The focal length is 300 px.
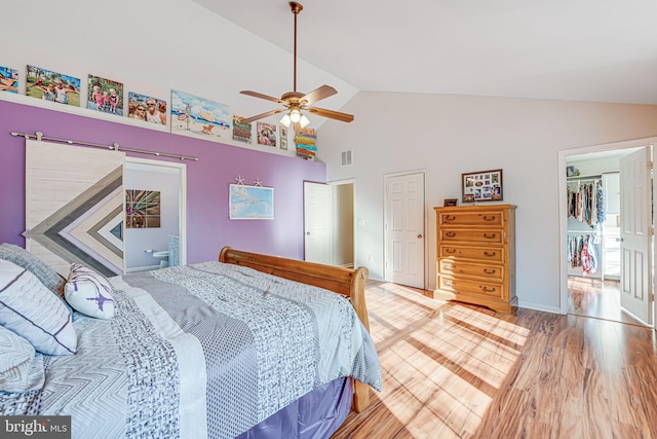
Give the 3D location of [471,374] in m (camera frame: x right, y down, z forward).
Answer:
(1.04, 1.13, 2.18)

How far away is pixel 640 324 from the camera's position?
3047 millimetres

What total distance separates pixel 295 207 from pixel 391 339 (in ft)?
11.0

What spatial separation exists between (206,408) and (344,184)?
563 cm

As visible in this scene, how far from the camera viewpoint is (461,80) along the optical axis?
355 centimetres

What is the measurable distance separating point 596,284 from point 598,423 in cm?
417

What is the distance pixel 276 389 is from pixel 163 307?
2.38 feet

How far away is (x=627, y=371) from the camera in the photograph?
2.16 metres

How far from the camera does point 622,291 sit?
356 centimetres

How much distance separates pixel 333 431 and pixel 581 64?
3261 millimetres

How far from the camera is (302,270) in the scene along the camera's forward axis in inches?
83.3

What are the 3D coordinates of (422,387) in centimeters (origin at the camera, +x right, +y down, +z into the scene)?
(64, 114, 204)

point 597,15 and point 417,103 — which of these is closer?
point 597,15

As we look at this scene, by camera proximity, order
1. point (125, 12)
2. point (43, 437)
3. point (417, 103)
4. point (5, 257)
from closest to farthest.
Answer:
1. point (43, 437)
2. point (5, 257)
3. point (125, 12)
4. point (417, 103)

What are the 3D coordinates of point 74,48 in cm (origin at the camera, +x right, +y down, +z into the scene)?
(-288, -193, 338)

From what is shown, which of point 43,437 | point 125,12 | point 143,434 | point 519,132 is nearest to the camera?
point 43,437

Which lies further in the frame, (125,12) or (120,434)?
(125,12)

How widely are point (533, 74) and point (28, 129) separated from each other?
5.15 metres

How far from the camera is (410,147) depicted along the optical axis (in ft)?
15.7

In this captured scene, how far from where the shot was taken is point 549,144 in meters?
3.55

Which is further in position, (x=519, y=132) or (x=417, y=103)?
(x=417, y=103)

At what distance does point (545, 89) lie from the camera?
10.5 ft

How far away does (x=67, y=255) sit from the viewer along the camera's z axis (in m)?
3.35
